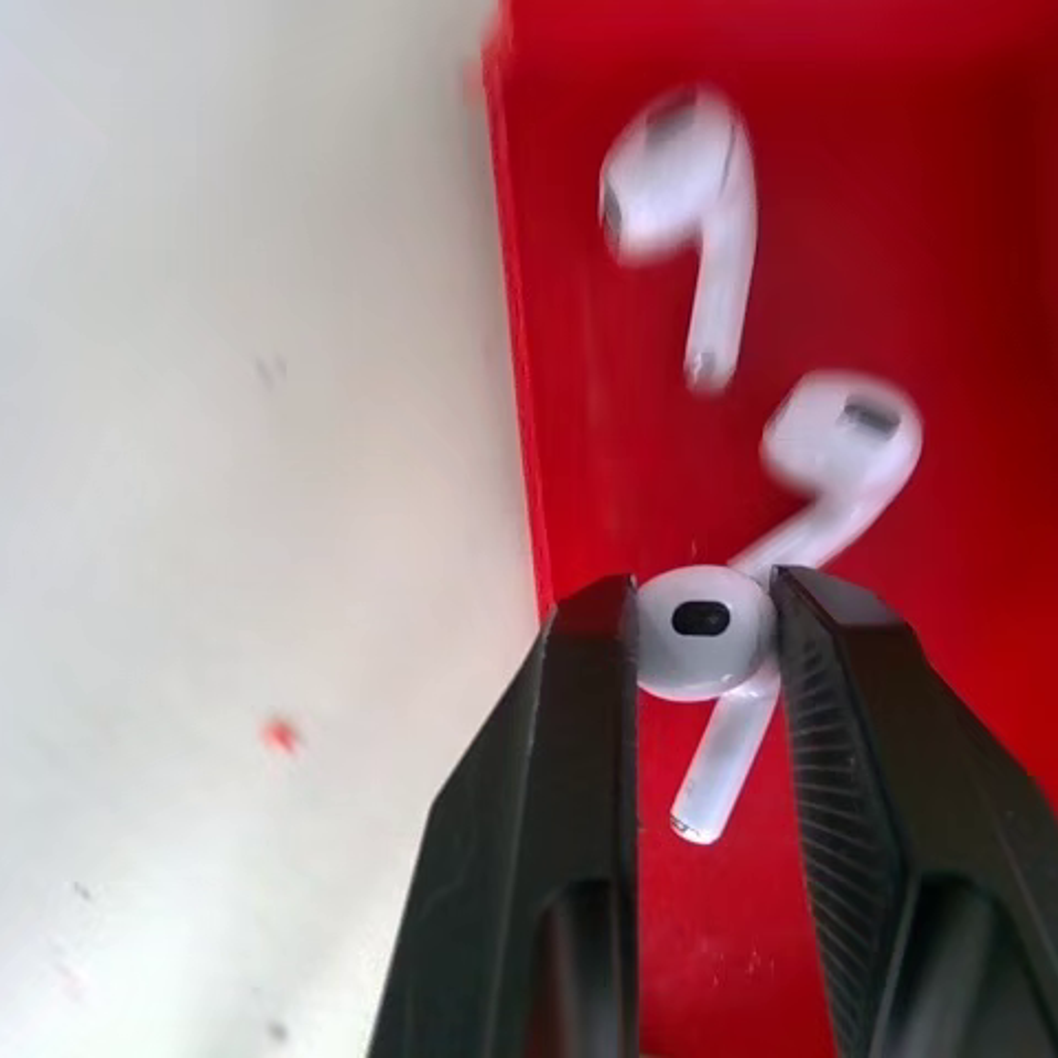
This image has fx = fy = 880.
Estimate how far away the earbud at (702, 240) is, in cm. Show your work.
True size ≈ 2.3 cm
Endpoints: (609, 240), (754, 240)
Size in pixels = 754 - 609 = 145 px
Distance from the camera = focal length × true size / size in pixels = 880 × 2.3 / 145 = 14.0 cm
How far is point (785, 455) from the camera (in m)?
0.141
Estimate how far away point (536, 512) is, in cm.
14.2
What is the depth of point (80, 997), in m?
0.139
